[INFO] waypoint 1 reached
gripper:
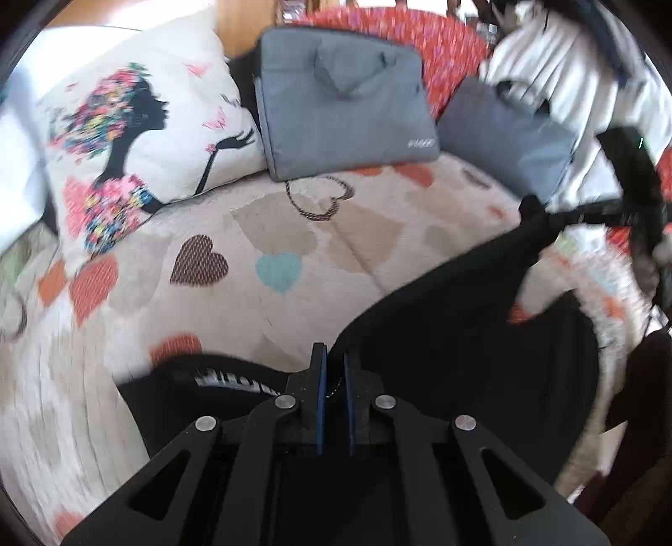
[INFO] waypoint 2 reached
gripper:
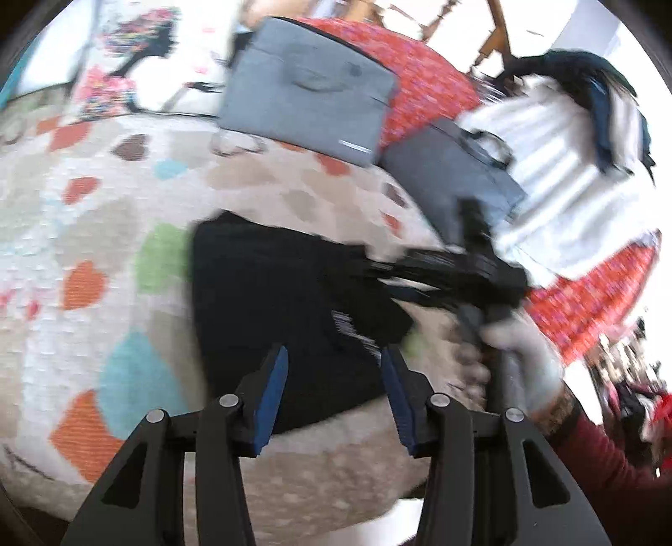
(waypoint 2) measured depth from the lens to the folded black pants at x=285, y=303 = 257 mm
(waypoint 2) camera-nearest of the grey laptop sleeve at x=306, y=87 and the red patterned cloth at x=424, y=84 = The grey laptop sleeve
